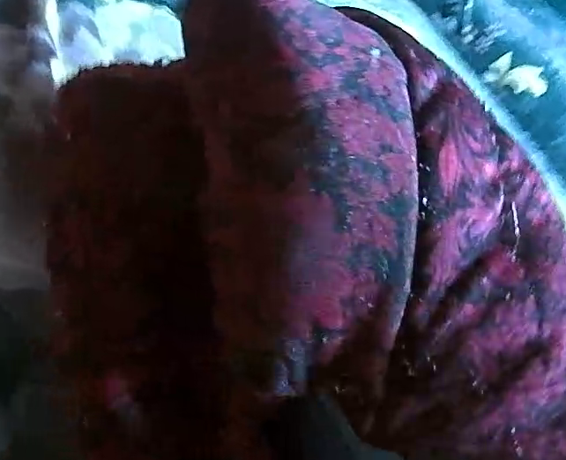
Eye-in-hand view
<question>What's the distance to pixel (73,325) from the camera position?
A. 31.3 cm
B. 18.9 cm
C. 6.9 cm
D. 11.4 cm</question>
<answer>D</answer>
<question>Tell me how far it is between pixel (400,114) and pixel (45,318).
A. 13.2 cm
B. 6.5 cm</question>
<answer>A</answer>
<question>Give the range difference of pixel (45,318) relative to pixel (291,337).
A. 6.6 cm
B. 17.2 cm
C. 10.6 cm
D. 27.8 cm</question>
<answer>A</answer>
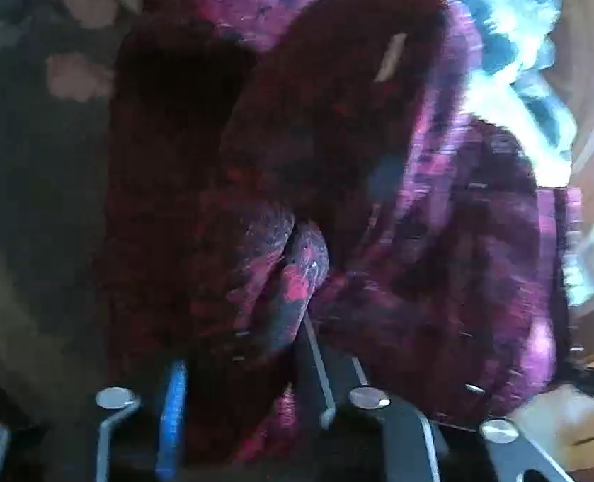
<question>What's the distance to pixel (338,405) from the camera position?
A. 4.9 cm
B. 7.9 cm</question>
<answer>B</answer>
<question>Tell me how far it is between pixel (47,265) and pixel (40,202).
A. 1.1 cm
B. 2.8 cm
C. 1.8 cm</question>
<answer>B</answer>
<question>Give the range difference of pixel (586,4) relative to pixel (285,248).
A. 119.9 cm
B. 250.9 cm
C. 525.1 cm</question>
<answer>A</answer>
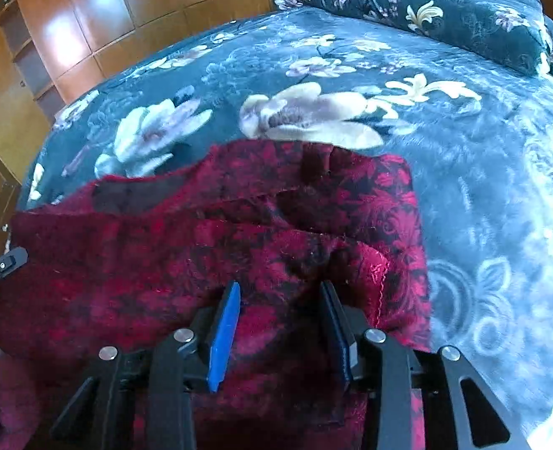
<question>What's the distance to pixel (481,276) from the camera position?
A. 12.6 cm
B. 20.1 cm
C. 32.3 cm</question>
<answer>A</answer>
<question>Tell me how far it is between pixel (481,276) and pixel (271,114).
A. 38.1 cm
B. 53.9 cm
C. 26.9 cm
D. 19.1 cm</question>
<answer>C</answer>
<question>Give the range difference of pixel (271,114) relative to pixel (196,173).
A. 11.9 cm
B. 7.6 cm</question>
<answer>B</answer>
